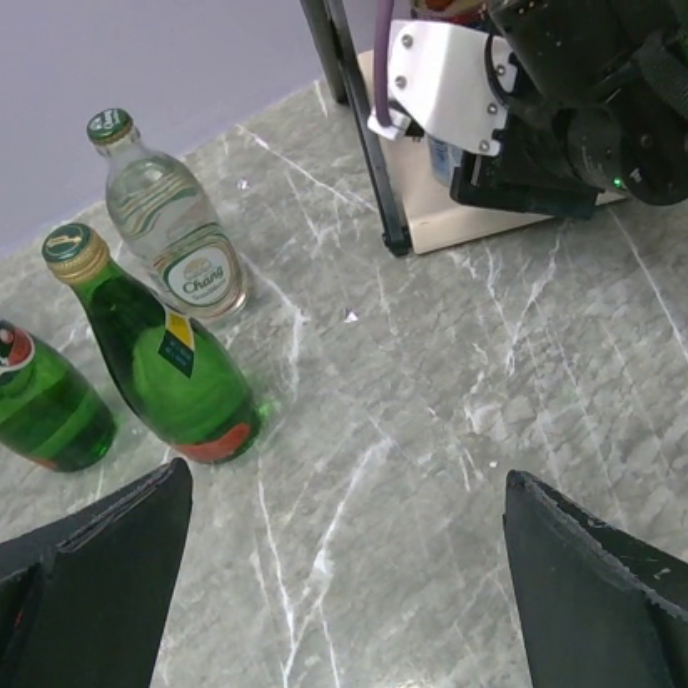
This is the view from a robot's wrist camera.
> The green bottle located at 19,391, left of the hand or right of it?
left
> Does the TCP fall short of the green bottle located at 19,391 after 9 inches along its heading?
no
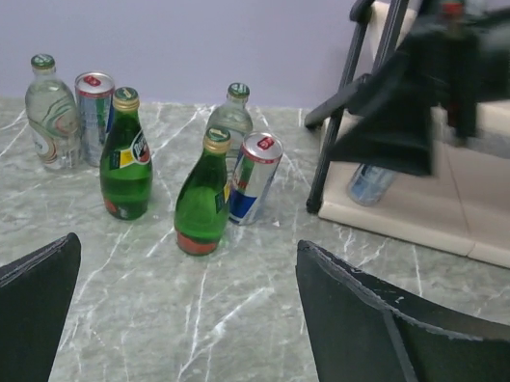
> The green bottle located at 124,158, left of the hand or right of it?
left
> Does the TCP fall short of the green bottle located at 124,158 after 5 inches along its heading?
yes
